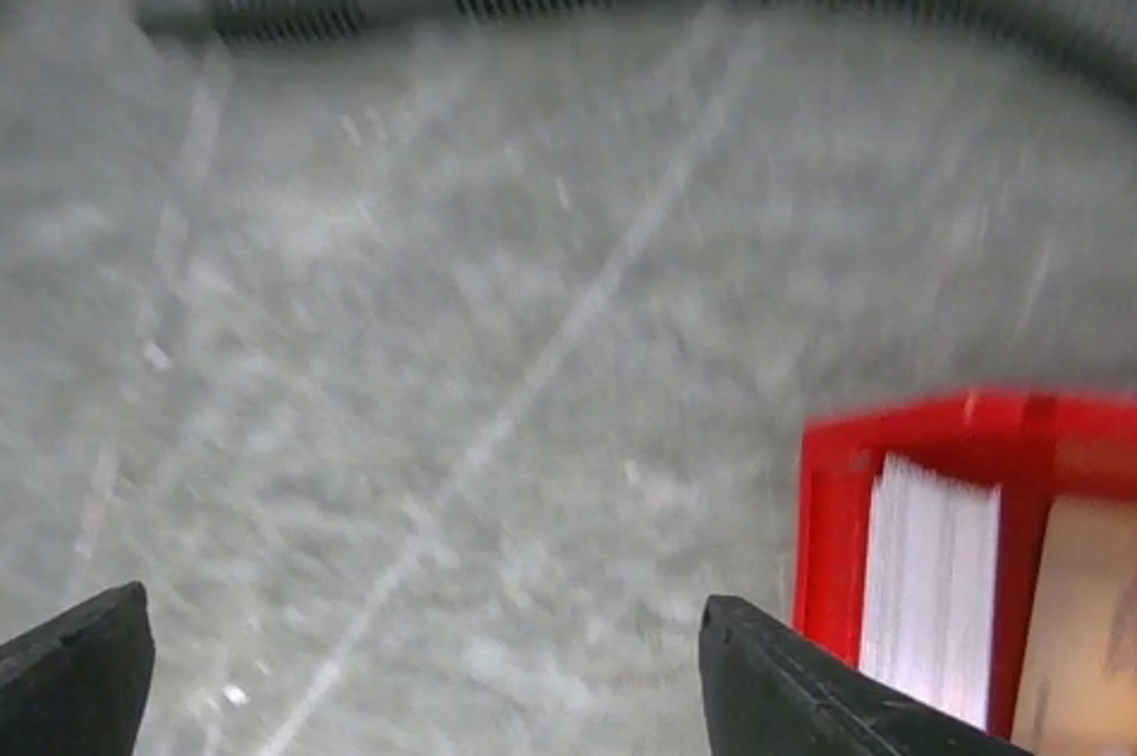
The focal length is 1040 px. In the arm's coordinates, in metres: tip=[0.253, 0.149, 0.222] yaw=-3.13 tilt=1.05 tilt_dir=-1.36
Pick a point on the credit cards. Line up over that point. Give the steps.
Credit cards: pixel (934, 584)
Where the gripper would land: (654, 627)
Offset right in the image ≈ 0.084 m
Offset up in the image ≈ 0.011 m
Image right, in the arm's axes = (cos(yaw), sin(yaw)) = (cos(-3.13), sin(-3.13)) = (-1.000, -0.012)
Image up, in the arm's axes = (-sin(yaw), cos(yaw)) = (0.012, -1.000)
Move = offset right * image right + offset up * image up = 0.084 * (-1.000, -0.012) + 0.011 * (0.012, -1.000) = (-0.084, -0.012) m
Target = tip + move = (0.253, 0.149) + (-0.084, -0.012) = (0.169, 0.137) m
Length of the move = sqrt((-0.084)^2 + (-0.012)^2) = 0.085 m
Lined up already (within 0.02 m)? 0.085 >= 0.02, so no
